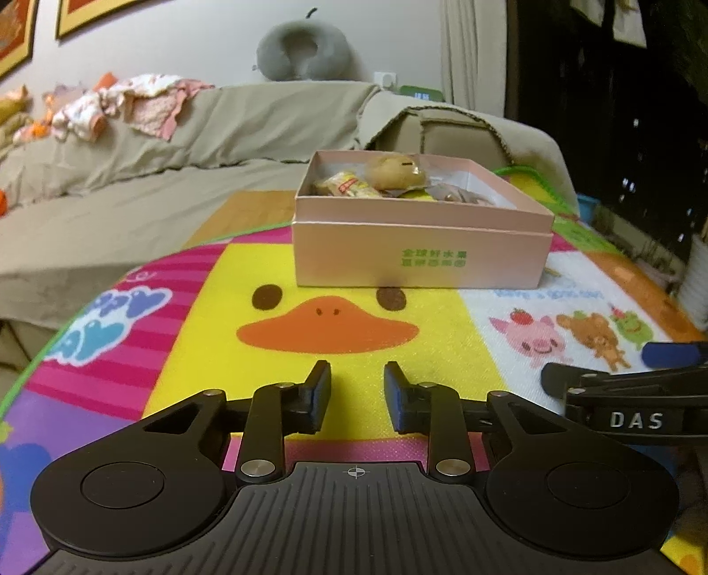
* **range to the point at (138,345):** 170 mm
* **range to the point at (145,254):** 488 mm
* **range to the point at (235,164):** 963 mm
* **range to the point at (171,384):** 151 mm
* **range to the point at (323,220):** 213 mm
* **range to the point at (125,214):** 588 mm
